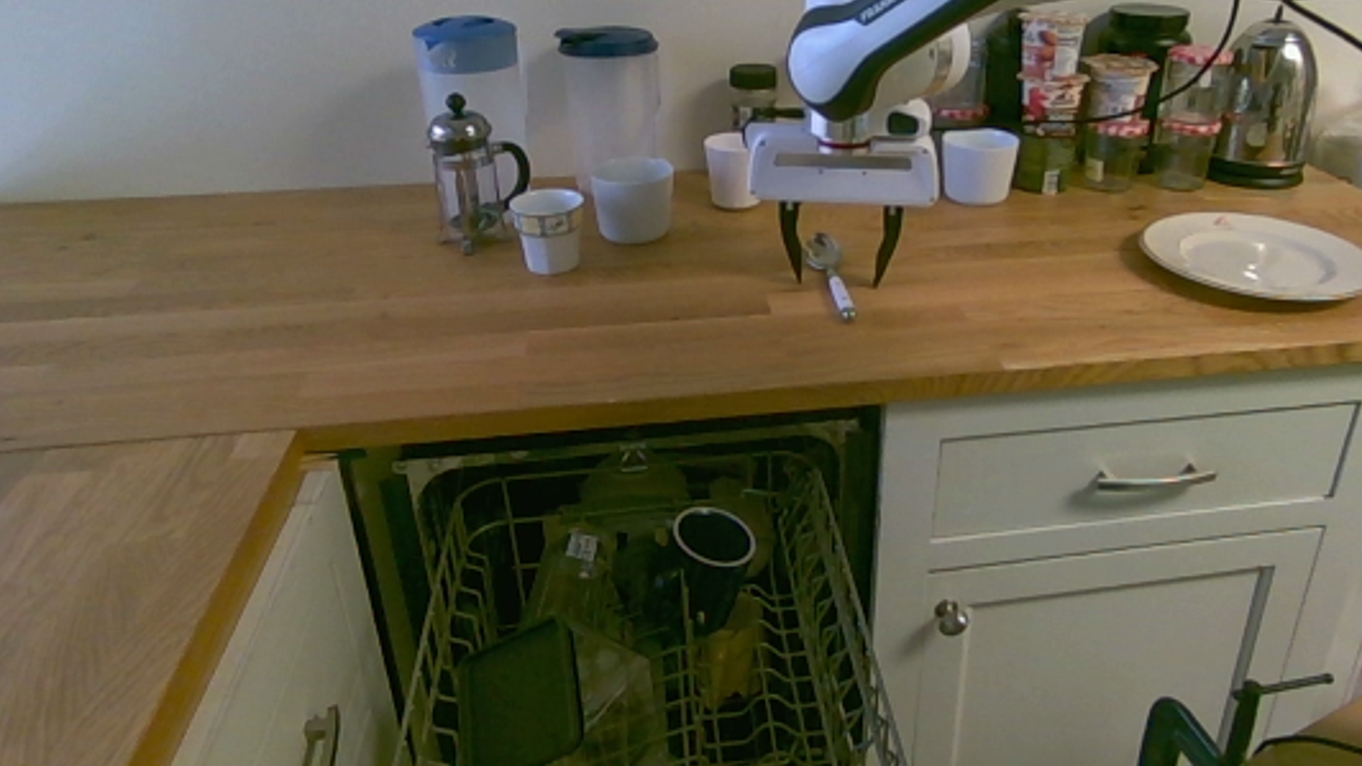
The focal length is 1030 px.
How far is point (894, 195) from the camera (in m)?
1.06
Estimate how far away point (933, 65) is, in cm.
90.7
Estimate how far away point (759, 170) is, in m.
1.07
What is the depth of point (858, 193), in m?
1.06
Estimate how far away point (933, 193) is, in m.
1.05
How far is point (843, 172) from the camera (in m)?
1.06
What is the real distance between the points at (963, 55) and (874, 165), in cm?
16.5
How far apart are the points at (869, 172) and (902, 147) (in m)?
0.05
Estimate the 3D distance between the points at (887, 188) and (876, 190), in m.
0.01
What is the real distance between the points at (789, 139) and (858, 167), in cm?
7.7
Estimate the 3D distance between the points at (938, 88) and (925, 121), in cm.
7.9
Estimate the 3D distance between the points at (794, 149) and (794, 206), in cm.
6.5
